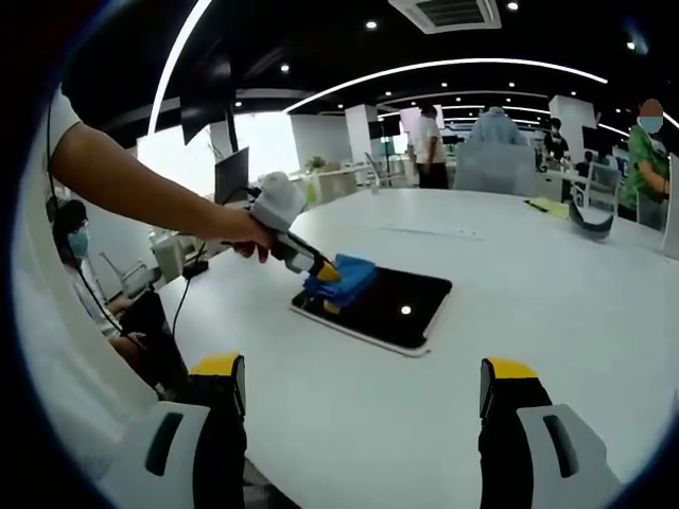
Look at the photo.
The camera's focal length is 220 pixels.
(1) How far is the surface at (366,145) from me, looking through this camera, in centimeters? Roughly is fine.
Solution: 543 cm
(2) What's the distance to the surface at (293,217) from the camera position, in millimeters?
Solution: 312 mm
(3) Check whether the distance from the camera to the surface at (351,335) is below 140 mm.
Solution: no
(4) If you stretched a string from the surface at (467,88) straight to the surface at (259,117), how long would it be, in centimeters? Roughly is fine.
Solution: 499 cm
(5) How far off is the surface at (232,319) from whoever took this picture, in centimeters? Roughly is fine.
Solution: 34 cm
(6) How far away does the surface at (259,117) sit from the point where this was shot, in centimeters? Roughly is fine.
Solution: 410 cm
